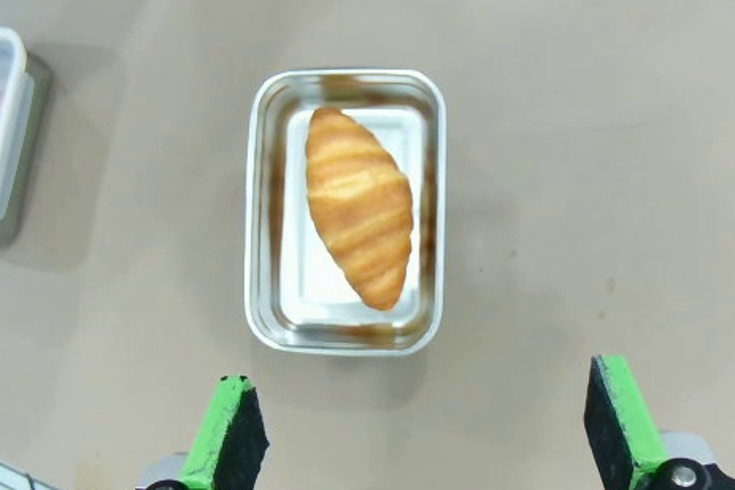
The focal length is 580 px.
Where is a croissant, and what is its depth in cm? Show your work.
Position in the image: (357, 187)
Endpoints: (359, 124), (359, 295)
Apparent size = 295 − 124 = 171 px
Real size ≈ 11.8 cm
Depth = focal length × real size ÷ apparent size = 580 × 11.8 ÷ 171 = 40.0 cm
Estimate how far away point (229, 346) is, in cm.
41.7
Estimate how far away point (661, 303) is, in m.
0.415
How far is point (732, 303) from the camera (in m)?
0.414
